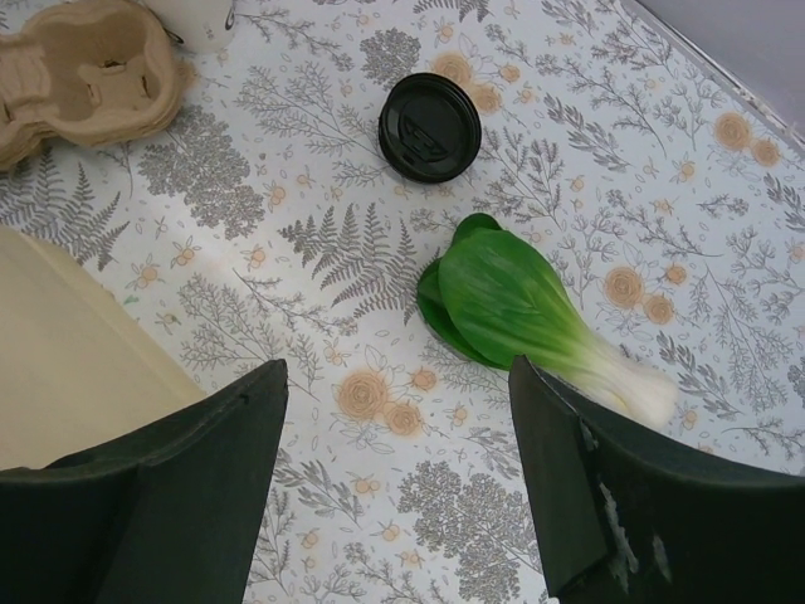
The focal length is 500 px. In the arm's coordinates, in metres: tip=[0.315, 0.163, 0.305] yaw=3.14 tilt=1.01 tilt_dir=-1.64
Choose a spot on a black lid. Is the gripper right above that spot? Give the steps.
Black lid: pixel (429, 116)
Going straight down, the gripper lands at: (370, 372)
Error right in the picture ≈ 0.049 m
Error up in the picture ≈ 0.225 m
Picture right, in the arm's axes = (cos(yaw), sin(yaw)) = (cos(3.14), sin(3.14)) = (-1.000, 0.002)
Picture up, in the arm's axes = (-sin(yaw), cos(yaw)) = (-0.002, -1.000)
Move = error right × picture right + error up × picture up = 0.049 × (-1.000, 0.002) + 0.225 × (-0.002, -1.000) = (-0.049, -0.225) m
Target = tip + move = (0.315, 0.163) + (-0.049, -0.225) = (0.266, -0.062) m
Length of the move = √((-0.049)² + (-0.225)²) = 0.230 m
Lined up (within 0.02 m)? 0.230 ≥ 0.02, so no
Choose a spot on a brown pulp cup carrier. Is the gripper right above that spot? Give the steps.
Brown pulp cup carrier: pixel (91, 76)
Going straight down, the gripper lands at: (370, 372)
Error right in the picture ≈ -0.241 m
Error up in the picture ≈ 0.248 m
Picture right, in the arm's axes = (cos(yaw), sin(yaw)) = (cos(3.14), sin(3.14)) = (-1.000, 0.002)
Picture up, in the arm's axes = (-sin(yaw), cos(yaw)) = (-0.002, -1.000)
Move = error right × picture right + error up × picture up = -0.241 × (-1.000, 0.002) + 0.248 × (-0.002, -1.000) = (0.241, -0.248) m
Target = tip + move = (0.315, 0.163) + (0.241, -0.248) = (0.556, -0.085) m
Length of the move = √(0.241² + (-0.248)²) = 0.346 m
Lined up (within 0.02 m)? 0.346 ≥ 0.02, so no
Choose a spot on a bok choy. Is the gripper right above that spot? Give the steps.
Bok choy: pixel (493, 298)
Going straight down, the gripper lands at: (370, 372)
Error right in the picture ≈ 0.093 m
Error up in the picture ≈ 0.056 m
Picture right, in the arm's axes = (cos(yaw), sin(yaw)) = (cos(3.14), sin(3.14)) = (-1.000, 0.002)
Picture up, in the arm's axes = (-sin(yaw), cos(yaw)) = (-0.002, -1.000)
Move = error right × picture right + error up × picture up = 0.093 × (-1.000, 0.002) + 0.056 × (-0.002, -1.000) = (-0.093, -0.056) m
Target = tip + move = (0.315, 0.163) + (-0.093, -0.056) = (0.222, 0.107) m
Length of the move = √((-0.093)² + (-0.056)²) = 0.109 m
Lined up (within 0.02 m)? 0.109 ≥ 0.02, so no
